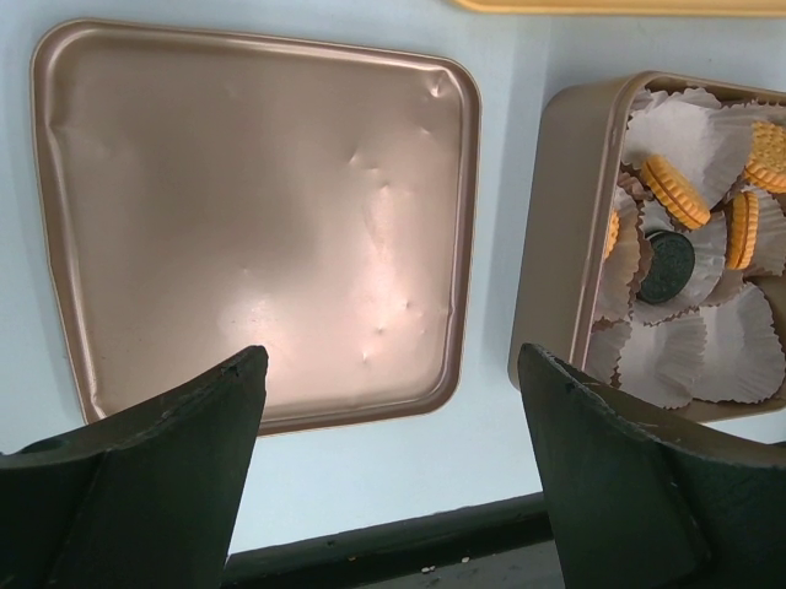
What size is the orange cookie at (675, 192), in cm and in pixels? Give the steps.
True size ~ 4.8 cm
Opposite edges: (645, 162), (705, 222)
Apparent size = sqrt((705 - 645)**2 + (222 - 162)**2) = 85 px
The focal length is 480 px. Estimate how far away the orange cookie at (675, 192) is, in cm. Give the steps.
Distance = focal length * true size / apparent size = 480 * 4.8 / 85 = 27.1 cm
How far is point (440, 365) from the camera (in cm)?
27.6
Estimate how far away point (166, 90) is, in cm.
19.7
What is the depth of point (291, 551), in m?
0.287
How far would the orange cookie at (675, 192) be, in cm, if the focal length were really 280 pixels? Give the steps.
Distance = focal length * true size / apparent size = 280 * 4.8 / 85 = 15.8 cm
